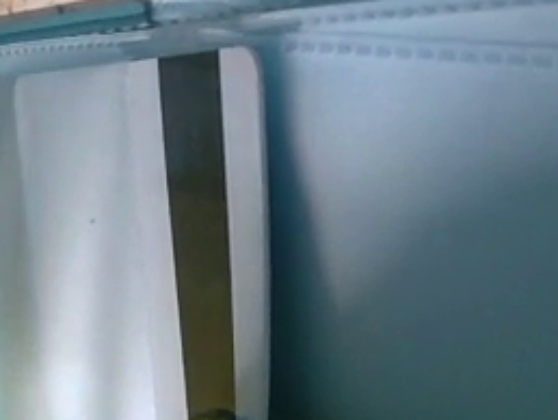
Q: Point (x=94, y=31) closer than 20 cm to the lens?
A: Yes
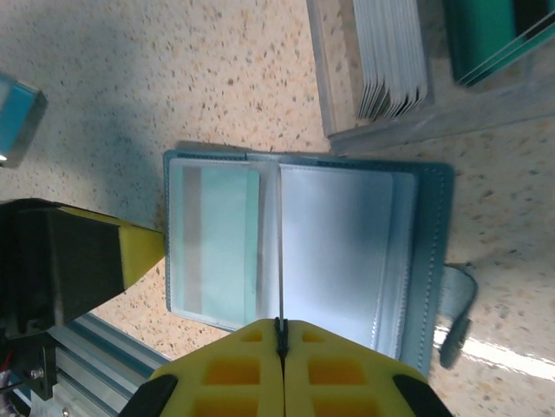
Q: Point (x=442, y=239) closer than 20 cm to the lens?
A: Yes
